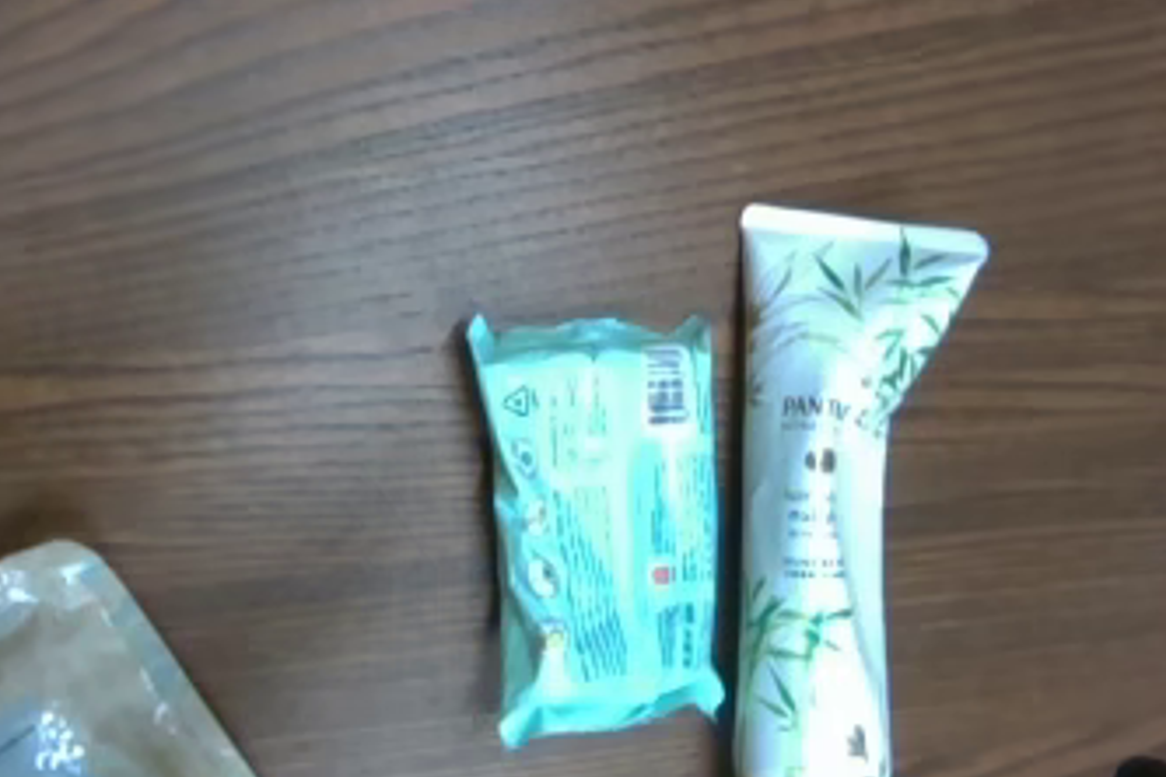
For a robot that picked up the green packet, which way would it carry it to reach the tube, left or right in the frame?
right

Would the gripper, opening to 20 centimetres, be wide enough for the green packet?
yes

